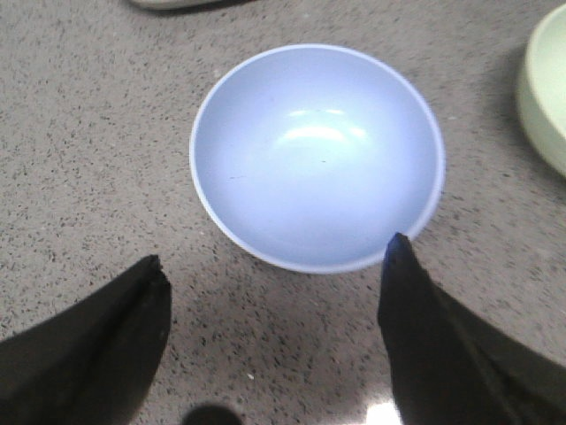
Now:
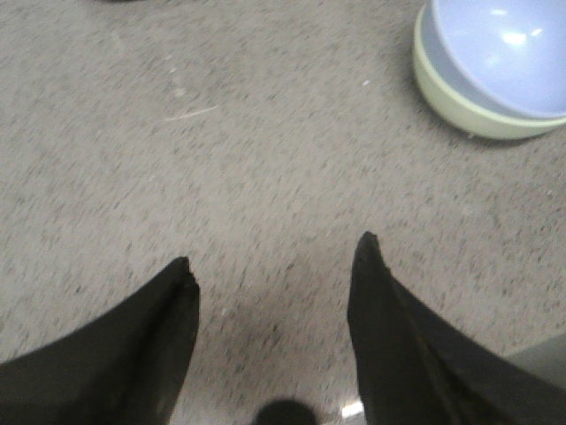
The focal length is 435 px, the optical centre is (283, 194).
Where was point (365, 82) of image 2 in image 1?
[451, 117]
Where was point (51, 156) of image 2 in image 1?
[90, 198]
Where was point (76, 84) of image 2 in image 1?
[119, 113]
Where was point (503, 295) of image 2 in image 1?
out of view
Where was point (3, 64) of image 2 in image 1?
[39, 86]
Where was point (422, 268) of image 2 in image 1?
hidden
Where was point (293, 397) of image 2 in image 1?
out of view
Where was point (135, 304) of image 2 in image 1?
on the gripper
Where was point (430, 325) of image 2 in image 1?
on the gripper
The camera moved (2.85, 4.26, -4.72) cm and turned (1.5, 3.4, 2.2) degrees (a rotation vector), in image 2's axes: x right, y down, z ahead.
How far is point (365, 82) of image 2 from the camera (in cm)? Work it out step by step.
Match in image 1: (451, 117)
Lens distortion: small
Without the rotation = (451, 117) rotated by (-1.5, -3.4, -2.2) degrees = (419, 124)
Disparity in x = 419 − 365 = 54 px
Pixels from centre = 419 − 283 = 136 px
Depth = (focal length × move right − pixels from centre × move ahead) / disparity = (435 × 2.85 − 136 × (-4.72)) / 54 = (1239.75 − (-641.92)) / 54 = 1881.67 / 54 = 34.8 cm
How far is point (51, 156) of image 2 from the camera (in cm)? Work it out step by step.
Match in image 1: (90, 198)
Lens distortion: small
Without the rotation = (90, 198) rotated by (-1.5, -3.4, -2.2) degrees = (59, 218)
Disparity in y = 218 − 156 = 62 px
Pixels from centre = 218 − 194 = 24 px
Depth = (focal length × move down − pixels from centre × move ahead) / disparity = (435 × 4.26 − 24 × (-4.72)) / 62 = (1853.1 − (-113.28)) / 62 = 1966.38 / 62 = 31.7 cm
